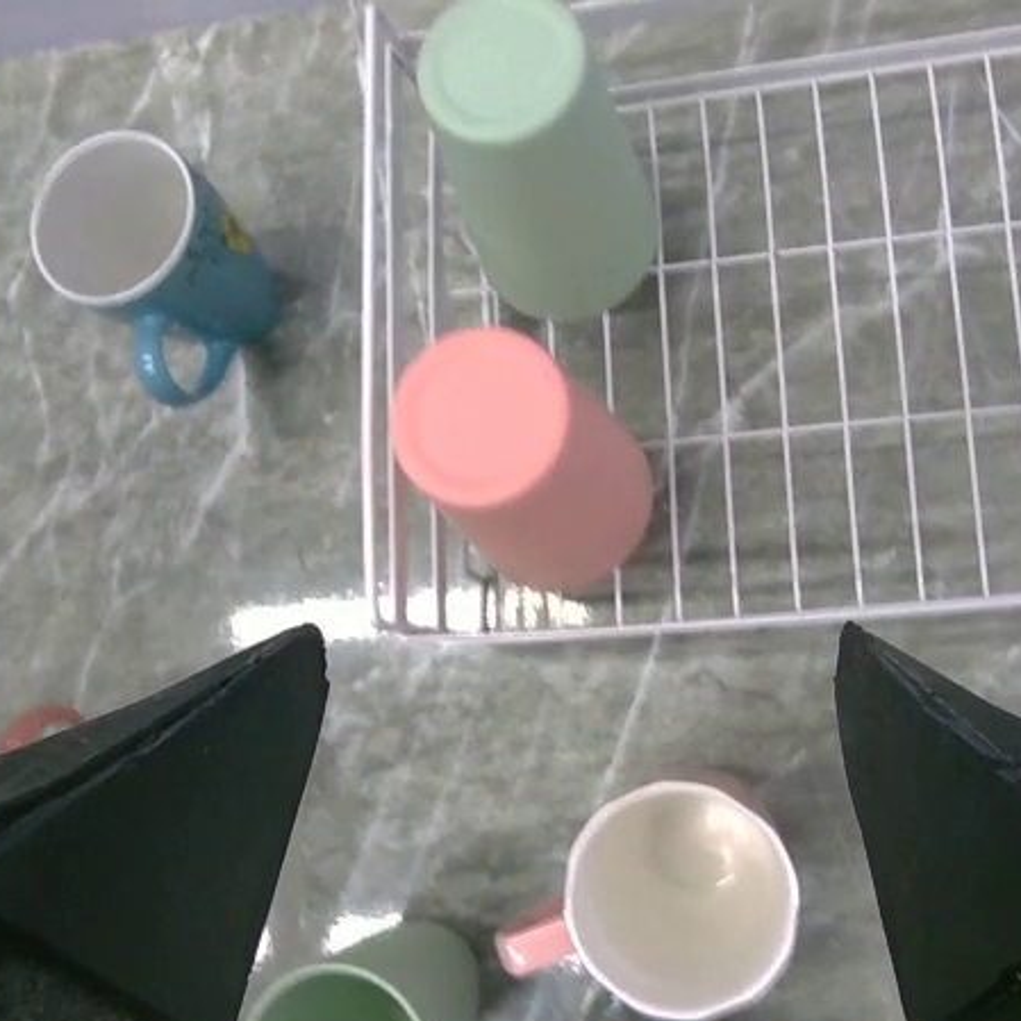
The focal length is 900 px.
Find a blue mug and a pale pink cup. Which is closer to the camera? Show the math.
Blue mug: at (137, 237), depth ≈ 43.7 cm
Pale pink cup: at (521, 455), depth ≈ 28.0 cm
Compare the depths: 28.0 < 43.7
Closer to the camera: pale pink cup
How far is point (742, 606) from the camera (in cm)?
43.9
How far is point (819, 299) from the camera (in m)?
0.453
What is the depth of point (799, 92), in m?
0.470
